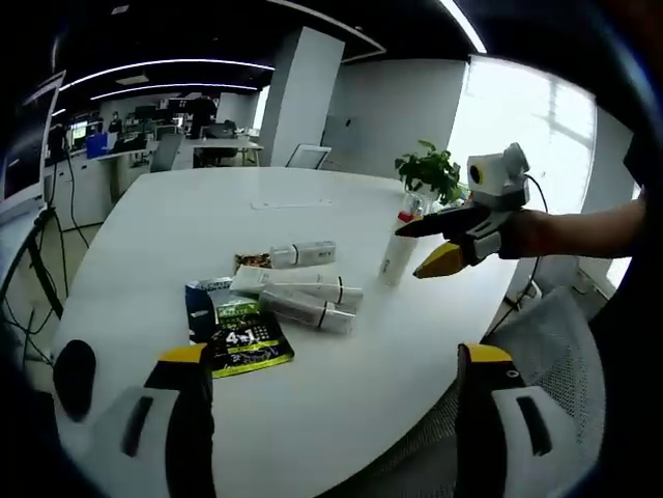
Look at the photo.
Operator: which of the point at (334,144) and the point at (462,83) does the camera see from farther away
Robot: The point at (334,144).
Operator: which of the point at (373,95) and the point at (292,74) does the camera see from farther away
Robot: The point at (373,95).
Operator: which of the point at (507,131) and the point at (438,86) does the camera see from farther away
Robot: The point at (438,86).
